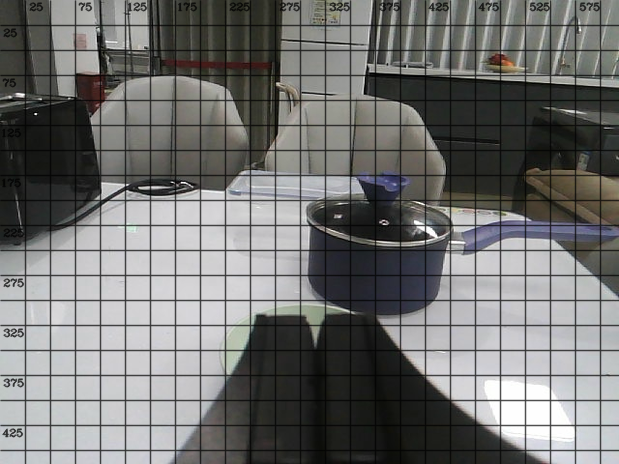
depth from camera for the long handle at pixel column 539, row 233 Roughly 54.1 cm
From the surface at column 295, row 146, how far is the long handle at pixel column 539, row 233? Roughly 86.5 cm
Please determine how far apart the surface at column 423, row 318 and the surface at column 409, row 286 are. Roughly 4.3 cm
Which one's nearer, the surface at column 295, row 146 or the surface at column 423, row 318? The surface at column 423, row 318
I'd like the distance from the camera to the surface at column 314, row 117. Roughly 134.7 cm
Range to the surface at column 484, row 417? Roughly 39.3 cm
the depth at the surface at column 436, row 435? Roughly 7.3 cm
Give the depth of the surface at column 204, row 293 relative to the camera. Roughly 55.5 cm
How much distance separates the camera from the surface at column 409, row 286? Roughly 51.8 cm
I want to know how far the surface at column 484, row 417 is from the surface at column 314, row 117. Roughly 106.3 cm
